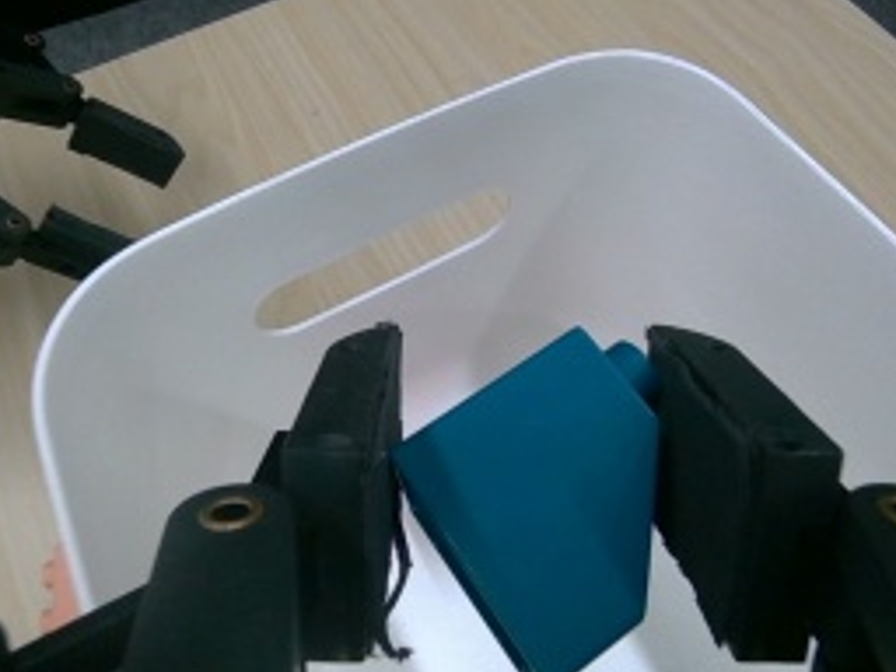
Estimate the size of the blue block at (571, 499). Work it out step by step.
Actual size: about 3.2 cm
Edge pixels: (493, 381), (643, 606)
Size in pixels = sqrt((643 - 493)^2 + (606 - 381)^2) = 270 px
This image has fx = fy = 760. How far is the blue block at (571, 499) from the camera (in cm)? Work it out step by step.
Distance = focal length * actual size / size in pixels = 760 * 3.2 / 270 = 9.0 cm
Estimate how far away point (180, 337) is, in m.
0.198
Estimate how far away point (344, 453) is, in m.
0.072
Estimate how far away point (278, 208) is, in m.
0.184
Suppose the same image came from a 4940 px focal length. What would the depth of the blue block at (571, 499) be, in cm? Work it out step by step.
Distance = focal length * actual size / size in pixels = 4940 * 3.2 / 270 = 58.5 cm
